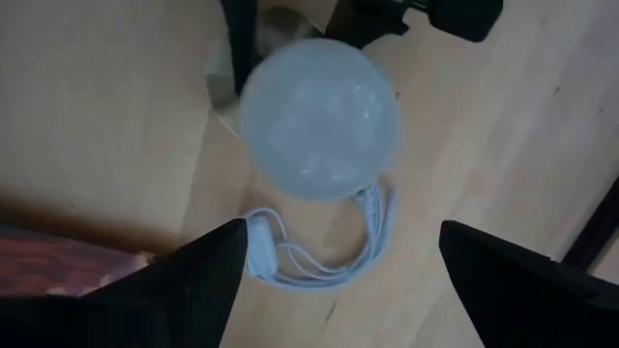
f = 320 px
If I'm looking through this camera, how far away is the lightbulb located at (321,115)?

~112mm

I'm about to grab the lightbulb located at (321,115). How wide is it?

~60mm

